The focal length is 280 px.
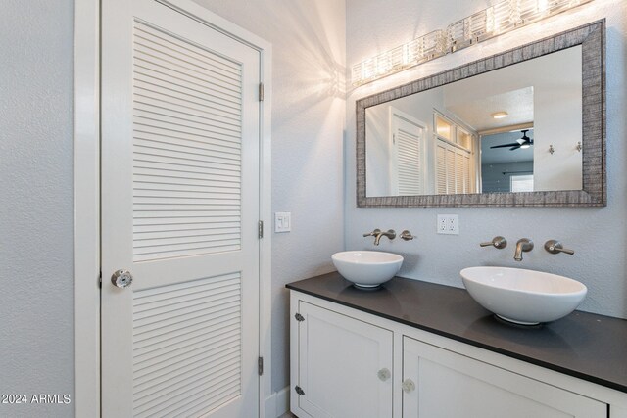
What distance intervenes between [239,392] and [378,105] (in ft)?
6.12

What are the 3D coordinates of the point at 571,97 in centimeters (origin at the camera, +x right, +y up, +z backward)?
(107, 46, -116)

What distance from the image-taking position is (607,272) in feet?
3.59

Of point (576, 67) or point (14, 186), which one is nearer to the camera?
point (14, 186)

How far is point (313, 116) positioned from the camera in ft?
5.98

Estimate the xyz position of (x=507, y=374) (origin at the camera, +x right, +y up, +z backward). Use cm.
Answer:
(59, -50, -85)

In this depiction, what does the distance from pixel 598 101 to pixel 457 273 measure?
3.05 feet

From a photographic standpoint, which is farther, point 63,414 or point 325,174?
point 325,174

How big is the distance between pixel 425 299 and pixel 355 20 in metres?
1.91

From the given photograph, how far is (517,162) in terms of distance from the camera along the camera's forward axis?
4.27 ft

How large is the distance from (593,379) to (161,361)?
4.75ft

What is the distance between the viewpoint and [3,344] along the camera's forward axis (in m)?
0.85

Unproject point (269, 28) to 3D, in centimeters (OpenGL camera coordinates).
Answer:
(-25, 102, -157)

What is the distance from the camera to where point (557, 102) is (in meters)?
1.20

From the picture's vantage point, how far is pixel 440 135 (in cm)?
159

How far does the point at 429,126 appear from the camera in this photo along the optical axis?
5.36ft

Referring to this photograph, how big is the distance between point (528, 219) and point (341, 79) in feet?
4.81

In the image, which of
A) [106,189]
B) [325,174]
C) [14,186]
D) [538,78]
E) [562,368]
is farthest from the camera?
[325,174]

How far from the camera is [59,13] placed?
95 centimetres

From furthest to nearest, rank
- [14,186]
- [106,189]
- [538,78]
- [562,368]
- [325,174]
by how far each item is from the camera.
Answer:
[325,174] → [538,78] → [106,189] → [14,186] → [562,368]

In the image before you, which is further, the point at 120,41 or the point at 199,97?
the point at 199,97

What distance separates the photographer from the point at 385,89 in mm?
1820

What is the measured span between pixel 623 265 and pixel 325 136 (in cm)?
155
